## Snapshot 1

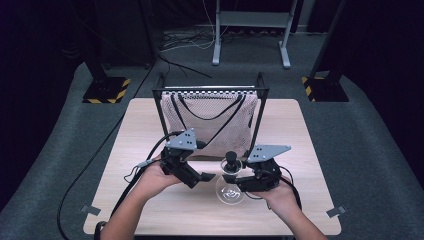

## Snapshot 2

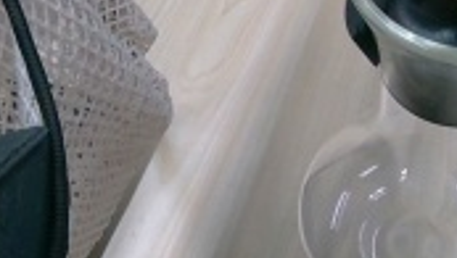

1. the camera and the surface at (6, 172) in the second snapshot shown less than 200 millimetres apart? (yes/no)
Yes
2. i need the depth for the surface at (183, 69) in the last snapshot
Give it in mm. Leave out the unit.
423
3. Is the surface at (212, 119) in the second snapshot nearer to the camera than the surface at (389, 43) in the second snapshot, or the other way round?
surface at (389, 43) in the second snapshot
